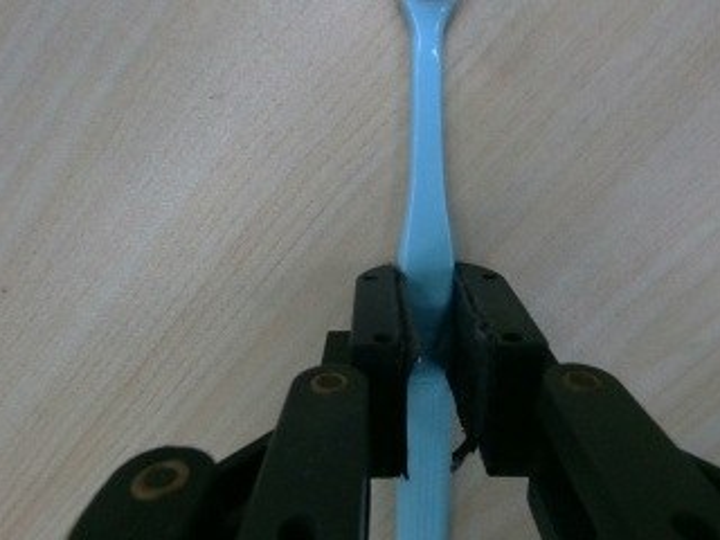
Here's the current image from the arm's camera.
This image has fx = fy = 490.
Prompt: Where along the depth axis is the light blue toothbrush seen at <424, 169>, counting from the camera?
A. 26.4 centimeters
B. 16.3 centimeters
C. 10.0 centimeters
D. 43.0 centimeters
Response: C

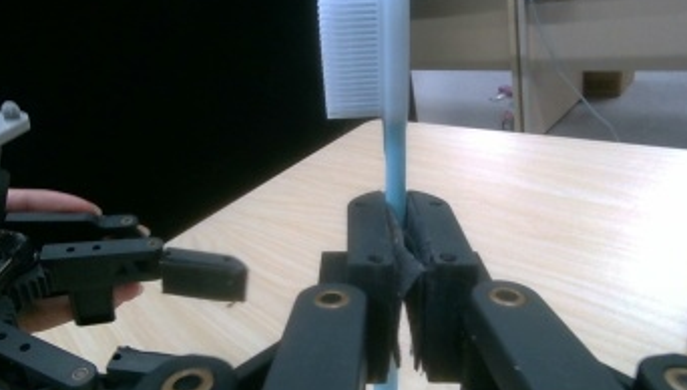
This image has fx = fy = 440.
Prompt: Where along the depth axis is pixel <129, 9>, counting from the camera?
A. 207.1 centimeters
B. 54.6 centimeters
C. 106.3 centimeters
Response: C

